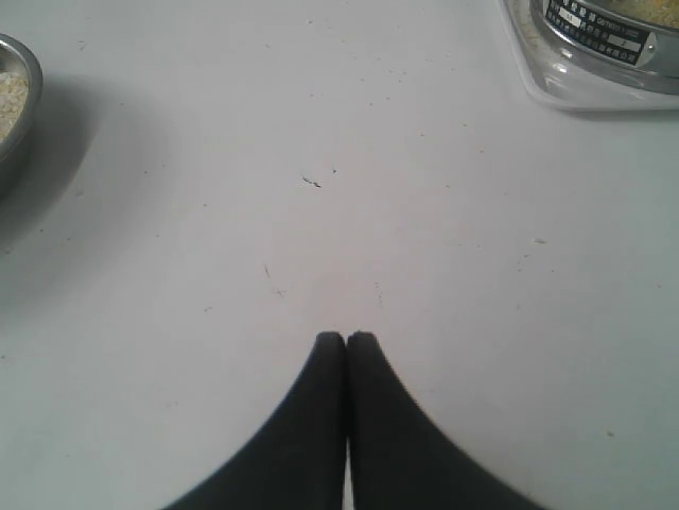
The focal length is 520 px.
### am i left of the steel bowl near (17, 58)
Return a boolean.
false

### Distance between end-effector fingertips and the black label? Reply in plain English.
The distance from the fingertips to the black label is 13.0 in.

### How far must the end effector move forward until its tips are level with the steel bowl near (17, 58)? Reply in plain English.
To be level with the steel bowl near (17, 58), the gripper must still advance 10.8 in.

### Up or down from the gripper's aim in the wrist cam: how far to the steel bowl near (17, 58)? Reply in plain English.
Viewed through the wrist-mounted camera, the steel bowl near (17, 58) is displaced vertically from the gripper's boresight by 2.2 in up.

